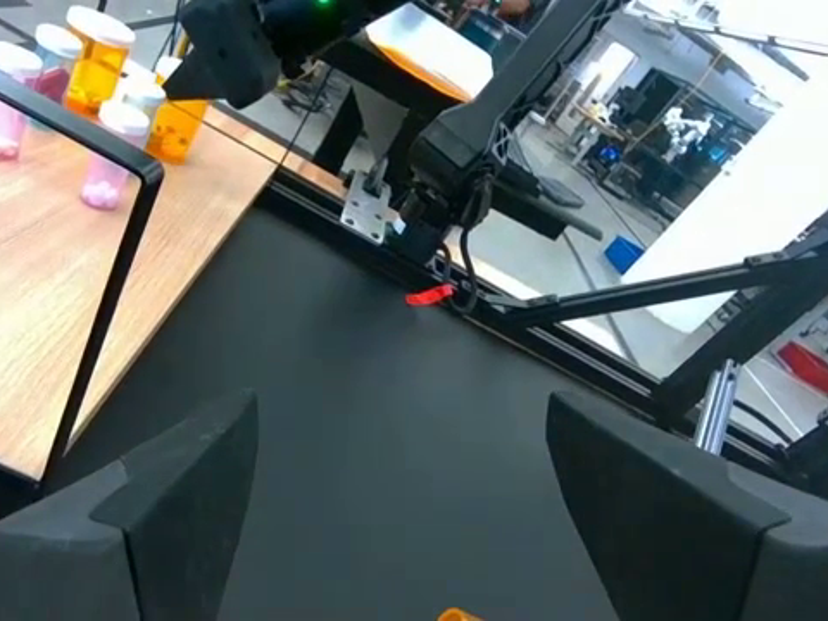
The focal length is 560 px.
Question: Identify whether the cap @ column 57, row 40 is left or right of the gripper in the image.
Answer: Left.

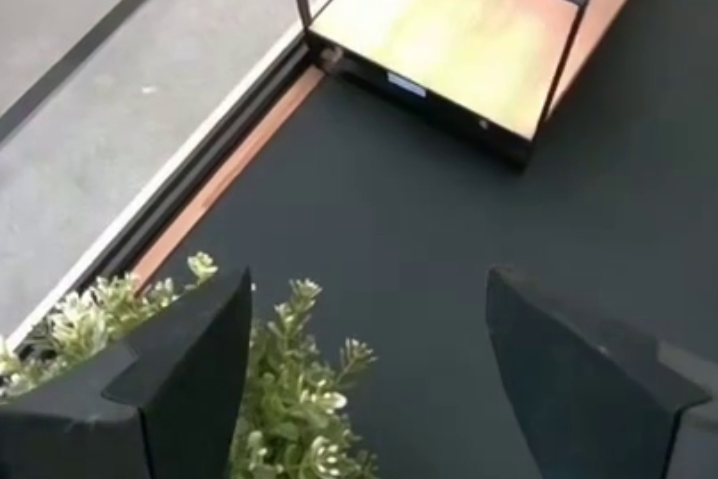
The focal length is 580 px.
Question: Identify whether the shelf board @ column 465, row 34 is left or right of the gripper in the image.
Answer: Right.

